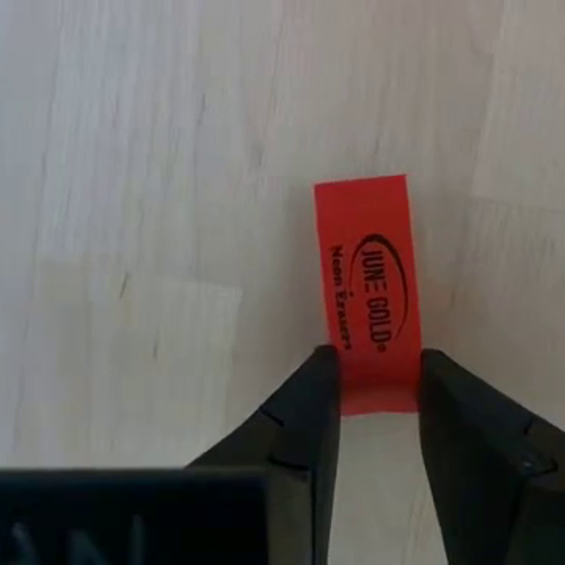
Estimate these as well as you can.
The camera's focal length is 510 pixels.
### Report the longest visible dimension of the tiny red eraser at (x=366, y=291).
0.048 m

### the tiny red eraser at (x=366, y=291) broader than 0.034 m
Answer yes or no.
No

